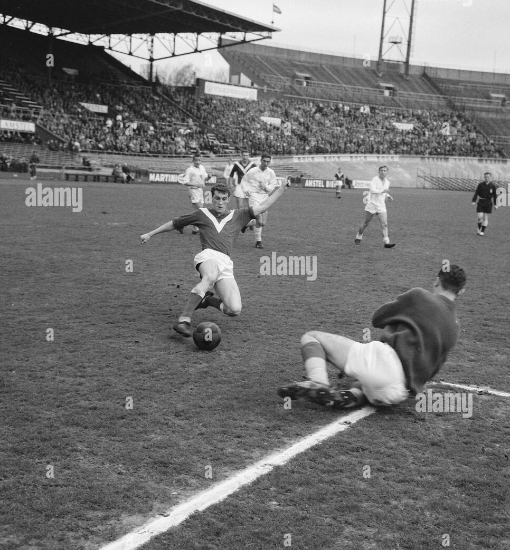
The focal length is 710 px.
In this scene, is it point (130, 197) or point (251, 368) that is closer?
point (251, 368)

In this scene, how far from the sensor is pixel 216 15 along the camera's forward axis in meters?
49.4

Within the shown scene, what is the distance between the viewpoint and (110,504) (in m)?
4.03

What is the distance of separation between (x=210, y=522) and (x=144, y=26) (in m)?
53.8

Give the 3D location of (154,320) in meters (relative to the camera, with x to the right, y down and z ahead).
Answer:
(-1.18, 0.54, 8.42)

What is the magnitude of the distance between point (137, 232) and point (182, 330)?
937cm

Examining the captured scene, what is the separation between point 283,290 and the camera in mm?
10520

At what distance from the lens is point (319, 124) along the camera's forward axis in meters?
66.7

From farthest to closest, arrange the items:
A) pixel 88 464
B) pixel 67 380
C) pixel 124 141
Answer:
pixel 124 141
pixel 67 380
pixel 88 464

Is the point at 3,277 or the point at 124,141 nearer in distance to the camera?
the point at 3,277

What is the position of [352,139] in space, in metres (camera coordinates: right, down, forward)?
(9.16, -12.74, 66.39)

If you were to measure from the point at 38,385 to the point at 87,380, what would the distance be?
403 mm

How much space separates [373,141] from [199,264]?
6147cm

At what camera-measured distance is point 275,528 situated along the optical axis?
3.81 meters

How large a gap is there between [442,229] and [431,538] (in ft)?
62.0

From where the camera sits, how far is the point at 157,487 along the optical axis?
4259 mm

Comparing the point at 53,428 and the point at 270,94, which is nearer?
the point at 53,428

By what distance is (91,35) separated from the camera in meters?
57.4

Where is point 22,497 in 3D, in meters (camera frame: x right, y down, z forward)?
(-1.32, 1.27, 4.07)

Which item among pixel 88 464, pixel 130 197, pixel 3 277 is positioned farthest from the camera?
pixel 130 197

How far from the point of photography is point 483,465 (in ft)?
15.5

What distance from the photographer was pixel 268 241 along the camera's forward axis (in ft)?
53.1

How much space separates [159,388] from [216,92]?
5744 centimetres
